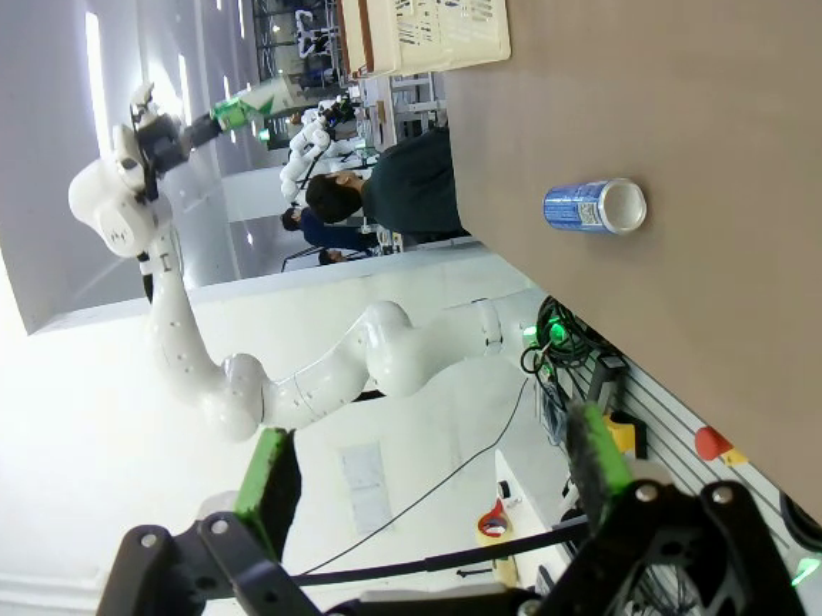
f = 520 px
<question>How wide is the blue can where the fingers would close on it? Measure in inches.</question>
<answer>1.9 in</answer>
